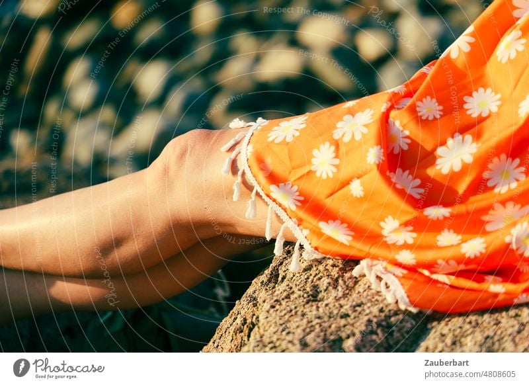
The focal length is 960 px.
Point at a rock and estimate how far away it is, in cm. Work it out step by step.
Pixel: (278, 64)
Opposite edges: (253, 74), (301, 56)
Size in pixels = √((301 - 253)² + (74 - 56)²) = 51 px
Real size ≈ 10.6 cm
Depth = focal length · real size / size in pixels = 960 · 10.6 / 51 = 199.5 cm
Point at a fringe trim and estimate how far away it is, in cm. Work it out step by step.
Pixel: (288, 223)
Opposite edges: (223, 149), (415, 312)
Size in pixels = √((415 - 223)² + (312 - 149)²) = 252 px
Real size ≈ 35.1 cm
Depth = focal length · real size / size in pixels = 960 · 35.1 / 252 = 133.7 cm
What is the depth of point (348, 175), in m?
1.31
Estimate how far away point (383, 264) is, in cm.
132.2
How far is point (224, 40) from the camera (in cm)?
205.5
